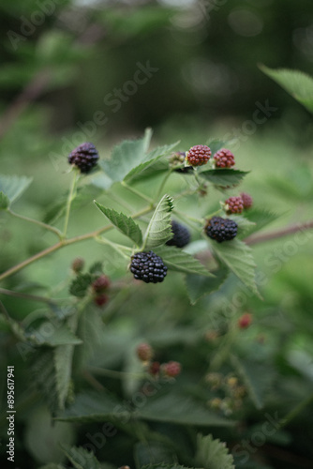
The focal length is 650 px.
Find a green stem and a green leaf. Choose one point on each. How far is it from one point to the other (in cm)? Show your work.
Green stem: pixel (69, 202), depth ≈ 41.1 cm
Green leaf: pixel (63, 371), depth ≈ 40.8 cm
Difference across the image ≈ 10.7 cm
Depth difference = 41.1 − 40.8 = 0.3 cm
Straight-line distance = √(difference across the image² + depth difference²) = √(10.7² + 0.3²) = 10.7 cm
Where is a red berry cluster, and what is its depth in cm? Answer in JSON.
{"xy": [100, 290], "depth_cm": 43.6}
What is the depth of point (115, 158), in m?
0.44
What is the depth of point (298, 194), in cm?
64.6
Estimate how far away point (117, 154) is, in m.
0.44
